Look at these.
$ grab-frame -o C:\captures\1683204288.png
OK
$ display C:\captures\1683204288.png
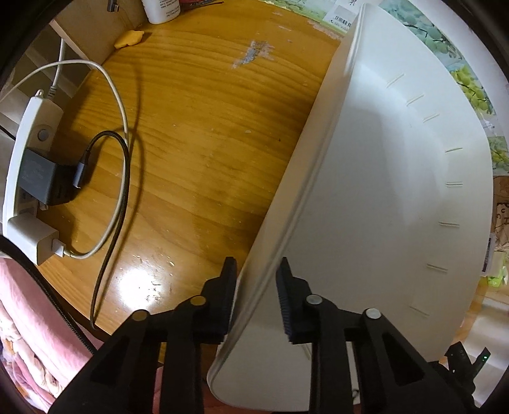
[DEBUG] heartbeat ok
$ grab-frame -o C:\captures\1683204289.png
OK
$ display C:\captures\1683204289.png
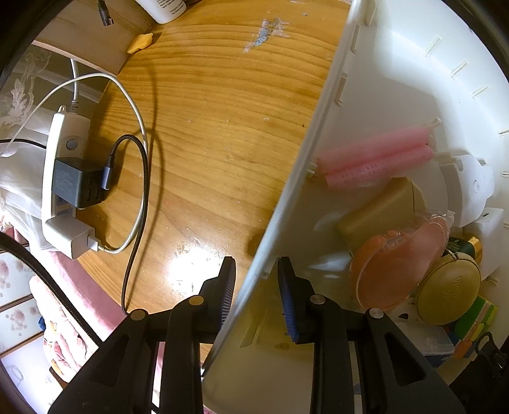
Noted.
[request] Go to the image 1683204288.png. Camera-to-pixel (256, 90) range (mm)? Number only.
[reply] 250
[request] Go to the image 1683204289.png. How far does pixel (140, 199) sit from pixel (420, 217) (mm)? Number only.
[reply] 397
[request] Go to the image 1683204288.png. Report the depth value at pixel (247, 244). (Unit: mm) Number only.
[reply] 256
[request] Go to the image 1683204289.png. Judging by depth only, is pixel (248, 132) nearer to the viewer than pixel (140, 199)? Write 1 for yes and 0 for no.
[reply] 1
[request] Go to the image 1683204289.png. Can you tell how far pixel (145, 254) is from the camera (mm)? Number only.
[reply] 295
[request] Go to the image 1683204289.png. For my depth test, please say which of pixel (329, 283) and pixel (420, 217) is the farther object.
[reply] pixel (329, 283)
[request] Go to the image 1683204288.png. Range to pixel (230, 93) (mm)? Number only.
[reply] 245
